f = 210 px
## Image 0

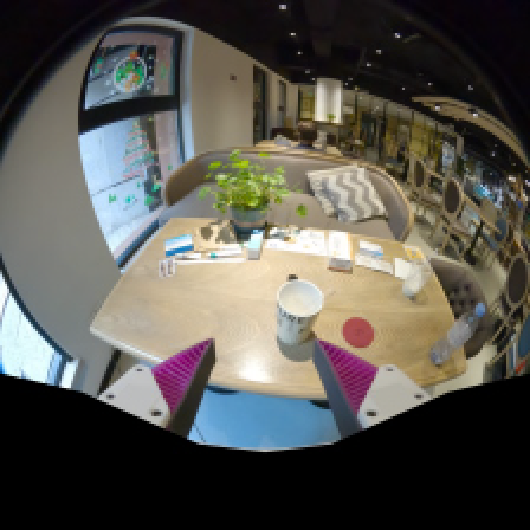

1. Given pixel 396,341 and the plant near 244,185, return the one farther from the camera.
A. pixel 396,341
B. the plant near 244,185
B. the plant near 244,185
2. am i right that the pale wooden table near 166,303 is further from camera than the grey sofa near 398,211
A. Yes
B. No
B. No
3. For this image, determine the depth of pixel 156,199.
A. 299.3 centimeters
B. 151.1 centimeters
B. 151.1 centimeters
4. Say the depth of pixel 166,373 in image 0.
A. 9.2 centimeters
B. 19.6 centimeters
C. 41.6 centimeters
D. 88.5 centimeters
A. 9.2 centimeters
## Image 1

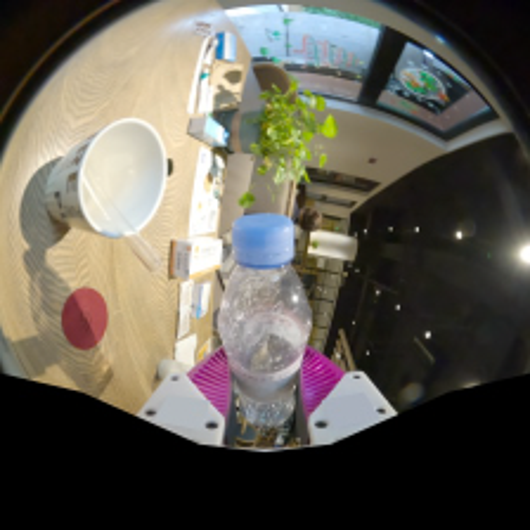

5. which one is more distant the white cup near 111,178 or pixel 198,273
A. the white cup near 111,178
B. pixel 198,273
B. pixel 198,273
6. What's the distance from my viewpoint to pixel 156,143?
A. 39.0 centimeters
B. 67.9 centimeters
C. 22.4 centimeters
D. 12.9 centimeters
D. 12.9 centimeters
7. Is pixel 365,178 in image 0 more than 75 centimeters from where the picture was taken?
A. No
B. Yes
B. Yes
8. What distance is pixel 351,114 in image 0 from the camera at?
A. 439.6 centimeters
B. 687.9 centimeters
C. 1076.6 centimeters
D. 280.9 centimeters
A. 439.6 centimeters
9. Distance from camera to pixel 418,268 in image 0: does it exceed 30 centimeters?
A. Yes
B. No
A. Yes
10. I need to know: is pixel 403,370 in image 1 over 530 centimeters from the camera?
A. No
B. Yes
A. No
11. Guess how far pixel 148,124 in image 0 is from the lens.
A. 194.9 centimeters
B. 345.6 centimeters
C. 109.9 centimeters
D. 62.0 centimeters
C. 109.9 centimeters
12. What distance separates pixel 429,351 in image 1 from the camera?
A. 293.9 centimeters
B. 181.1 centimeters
B. 181.1 centimeters
